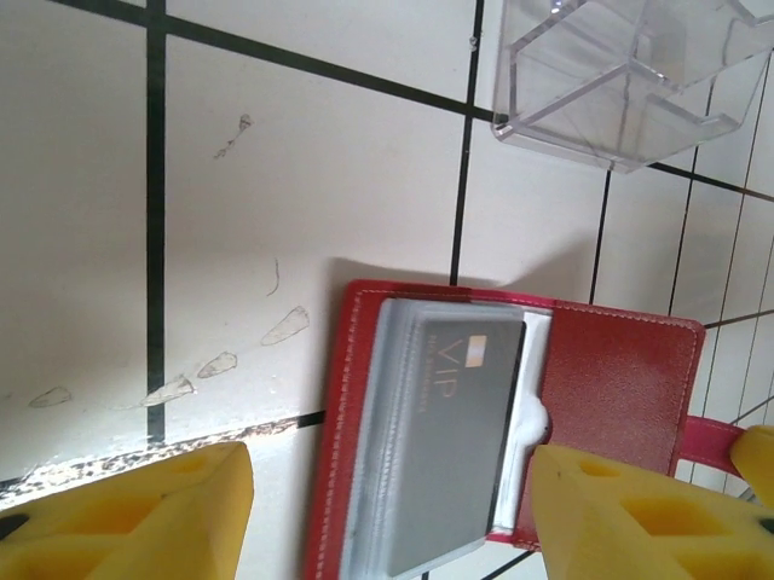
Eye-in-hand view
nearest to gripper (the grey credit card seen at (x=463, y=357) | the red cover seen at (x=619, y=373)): The grey credit card.
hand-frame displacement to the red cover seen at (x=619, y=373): Right 9.0 cm, down 3.9 cm and forward 8.5 cm.
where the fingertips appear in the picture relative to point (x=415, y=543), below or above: Above.
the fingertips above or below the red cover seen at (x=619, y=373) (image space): Below.
